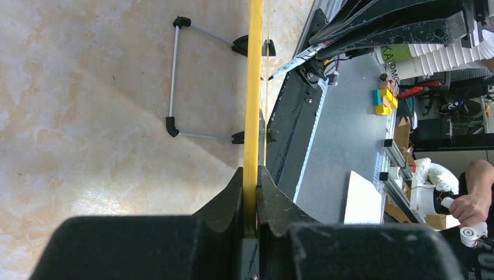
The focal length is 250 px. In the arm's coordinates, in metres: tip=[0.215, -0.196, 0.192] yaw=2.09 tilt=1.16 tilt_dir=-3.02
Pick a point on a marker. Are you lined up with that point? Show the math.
Marker: pixel (309, 52)
Going straight down, the gripper lands at: (142, 173)
Gap right in the picture ≈ 0.111 m
Gap up in the picture ≈ 0.126 m
Picture right, in the arm's axes = (cos(yaw), sin(yaw)) = (cos(2.09), sin(2.09)) = (-0.496, 0.868)
Picture up, in the arm's axes = (-sin(yaw), cos(yaw)) = (-0.868, -0.496)
Move = gap right × picture right + gap up × picture up = 0.111 × (-0.496, 0.868) + 0.126 × (-0.868, -0.496) = (-0.164, 0.034) m
Target = tip + move = (0.215, -0.196) + (-0.164, 0.034) = (0.051, -0.162) m
Distance to move = √((-0.164)² + 0.034²) = 0.167 m
Lined up (within 0.02 m)? 0.167 ≥ 0.02, so no
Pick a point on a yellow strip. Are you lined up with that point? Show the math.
Yellow strip: pixel (253, 98)
Going straight down, the gripper lands at: (142, 173)
Gap right in the picture ≈ -0.026 m, after correcting for the viewing angle (in raw pixels, the point is right of the landing spot)
Gap up in the picture ≈ 0.033 m
Picture right, in the arm's axes = (cos(yaw), sin(yaw)) = (cos(2.09), sin(2.09)) = (-0.496, 0.868)
Picture up, in the arm's axes = (-sin(yaw), cos(yaw)) = (-0.868, -0.496)
Move = gap right × picture right + gap up × picture up = -0.026 × (-0.496, 0.868) + 0.033 × (-0.868, -0.496) = (-0.016, -0.039) m
Target = tip + move = (0.215, -0.196) + (-0.016, -0.039) = (0.199, -0.235) m
Distance to move = √((-0.016)² + (-0.039)²) = 0.042 m
Lined up (within 0.02 m)? 0.042 ≥ 0.02, so no
